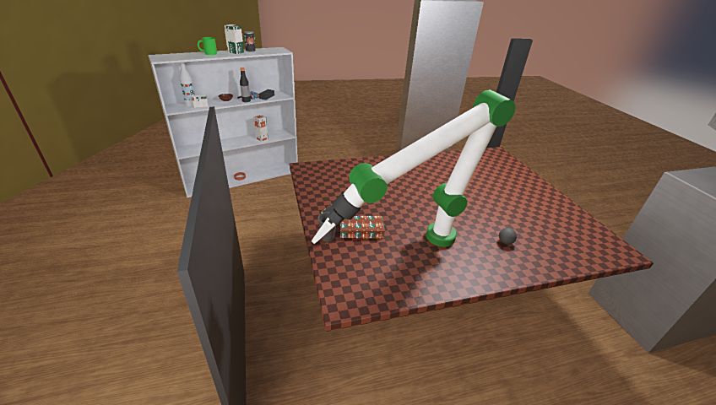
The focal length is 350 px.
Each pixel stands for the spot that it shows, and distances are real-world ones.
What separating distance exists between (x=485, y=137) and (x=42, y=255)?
2.524 meters

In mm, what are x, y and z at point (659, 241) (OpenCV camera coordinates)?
(1421, 185, 1668)

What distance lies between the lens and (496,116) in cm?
103.1

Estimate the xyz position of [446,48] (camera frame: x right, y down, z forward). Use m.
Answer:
(0.554, -0.967, 2.225)

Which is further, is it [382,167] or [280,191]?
[280,191]

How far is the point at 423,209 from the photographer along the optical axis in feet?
4.810

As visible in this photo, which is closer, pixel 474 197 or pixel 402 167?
pixel 402 167

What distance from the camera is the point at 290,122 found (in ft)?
9.391

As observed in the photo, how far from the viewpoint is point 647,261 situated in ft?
4.201

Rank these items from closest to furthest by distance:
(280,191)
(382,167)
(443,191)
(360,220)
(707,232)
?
(382,167)
(443,191)
(360,220)
(707,232)
(280,191)

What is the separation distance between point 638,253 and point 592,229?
16.7 cm

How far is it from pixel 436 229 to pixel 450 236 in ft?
0.183

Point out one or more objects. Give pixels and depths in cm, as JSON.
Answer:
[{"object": "box", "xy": [362, 227], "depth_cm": 129.1}, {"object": "ball", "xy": [507, 235], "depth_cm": 127.6}]

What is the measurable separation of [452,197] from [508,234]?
28.4cm

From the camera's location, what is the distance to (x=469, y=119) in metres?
1.027

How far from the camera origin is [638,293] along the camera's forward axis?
5.877ft

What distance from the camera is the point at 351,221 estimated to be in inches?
51.80

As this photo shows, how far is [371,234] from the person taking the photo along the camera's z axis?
128.7 centimetres
